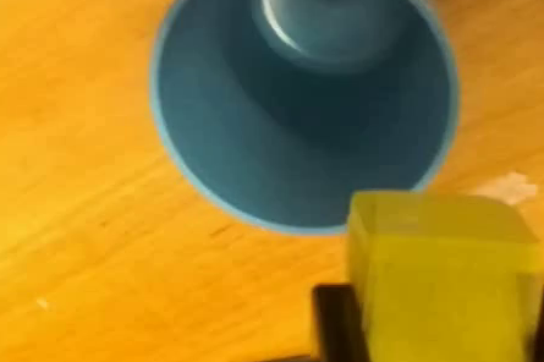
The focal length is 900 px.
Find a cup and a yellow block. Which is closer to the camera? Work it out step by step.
Cup: at (294, 140), depth ≈ 27.3 cm
Yellow block: at (446, 322), depth ≈ 15.1 cm
Comparison: 15.1 < 27.3
Answer: yellow block
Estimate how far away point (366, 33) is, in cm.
28.6
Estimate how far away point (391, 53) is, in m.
0.28
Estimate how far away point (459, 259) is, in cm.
15.1
